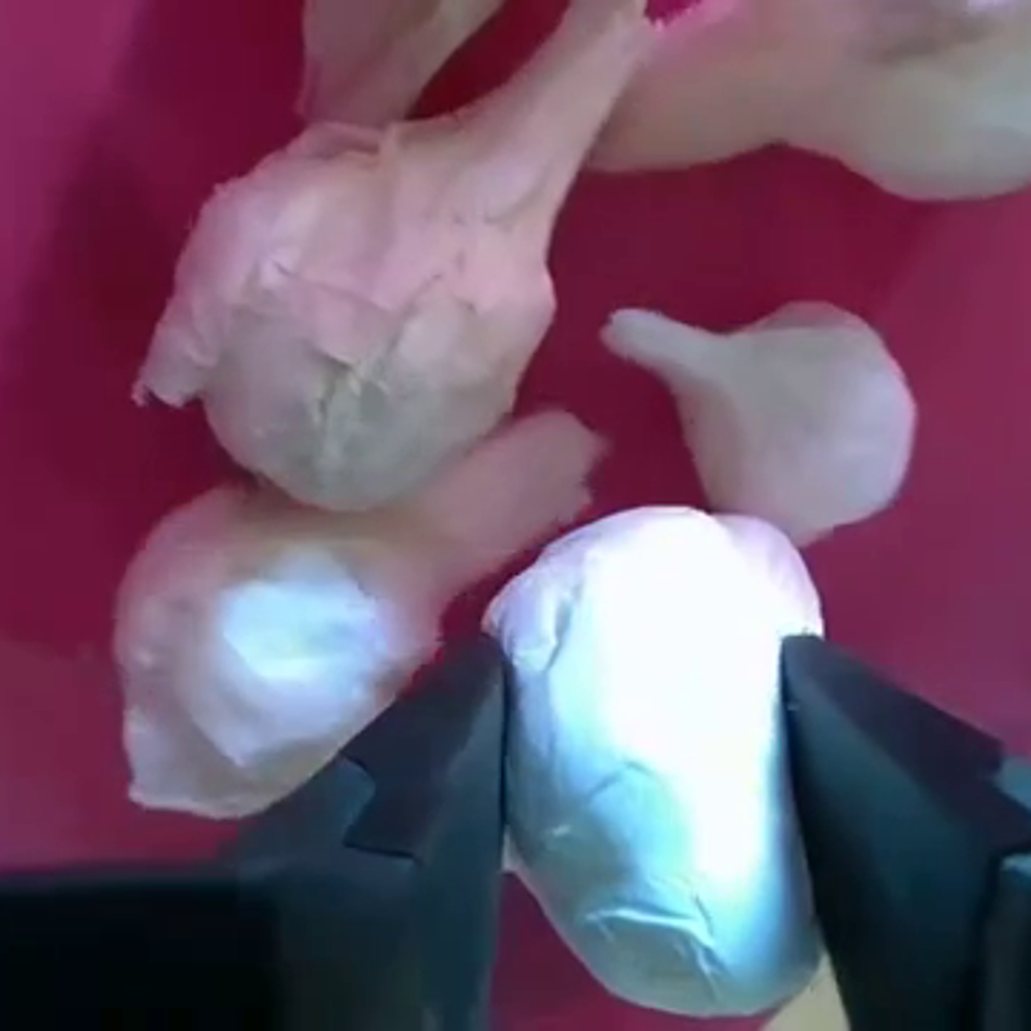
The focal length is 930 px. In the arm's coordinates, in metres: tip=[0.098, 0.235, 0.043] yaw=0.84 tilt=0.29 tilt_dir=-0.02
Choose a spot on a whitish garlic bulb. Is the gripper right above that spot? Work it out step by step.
Whitish garlic bulb: at (662, 774)
Where the gripper would land: (666, 675)
Error right in the image ≈ -0.007 m
Error up in the image ≈ 0.010 m, ignoring height (the point only appears below the landing spot because of the viewpoint)
Image right, in the arm's axes = (cos(yaw), sin(yaw)) = (cos(0.84), sin(0.84)) = (0.667, 0.745)
Image up, in the arm's axes = (-sin(yaw), cos(yaw)) = (-0.745, 0.667)
Move = error right × image right + error up × image up = -0.007 × (0.667, 0.745) + 0.010 × (-0.745, 0.667) = (-0.012, 0.001) m
Goal = tip + move = (0.098, 0.235) + (-0.012, 0.001) = (0.086, 0.236) m
Distance to move = √((-0.012)² + 0.001²) = 0.012 m
Lined up (within 0.02 m)? 0.012 < 0.02, so yes
